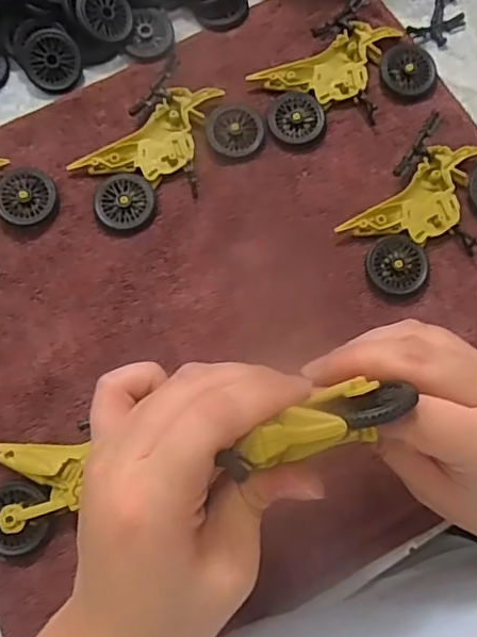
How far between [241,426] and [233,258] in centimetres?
19.5

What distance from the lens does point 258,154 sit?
15.69 inches

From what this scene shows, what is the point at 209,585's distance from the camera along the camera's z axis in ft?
0.670

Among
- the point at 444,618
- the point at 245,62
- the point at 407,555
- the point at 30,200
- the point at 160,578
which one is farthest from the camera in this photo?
the point at 245,62

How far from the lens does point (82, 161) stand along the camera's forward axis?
15.33 inches

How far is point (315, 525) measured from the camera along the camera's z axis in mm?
345

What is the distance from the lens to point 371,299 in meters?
0.372

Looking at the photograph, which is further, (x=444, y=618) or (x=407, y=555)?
(x=407, y=555)

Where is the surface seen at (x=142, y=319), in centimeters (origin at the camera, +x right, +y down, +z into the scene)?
(-5.7, 0.0, 36.9)

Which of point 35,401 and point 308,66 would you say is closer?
point 35,401

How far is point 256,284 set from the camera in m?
0.375

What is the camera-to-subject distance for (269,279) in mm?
376

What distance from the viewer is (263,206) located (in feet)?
1.276

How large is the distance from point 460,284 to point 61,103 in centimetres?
28.4

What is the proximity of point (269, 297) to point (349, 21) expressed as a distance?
201 mm

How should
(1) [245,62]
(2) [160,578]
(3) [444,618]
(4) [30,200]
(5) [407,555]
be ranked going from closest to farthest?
1. (2) [160,578]
2. (3) [444,618]
3. (5) [407,555]
4. (4) [30,200]
5. (1) [245,62]

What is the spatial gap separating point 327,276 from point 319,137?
3.81 inches

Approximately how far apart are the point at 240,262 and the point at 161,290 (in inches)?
2.00

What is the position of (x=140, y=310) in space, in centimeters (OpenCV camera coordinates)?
(-5.9, -0.5, 37.0)

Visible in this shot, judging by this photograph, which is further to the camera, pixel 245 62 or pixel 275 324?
pixel 245 62

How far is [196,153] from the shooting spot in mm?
396

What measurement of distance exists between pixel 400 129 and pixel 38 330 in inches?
10.43

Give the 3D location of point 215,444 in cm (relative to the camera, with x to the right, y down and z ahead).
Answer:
(-0.7, 4.0, 19.5)
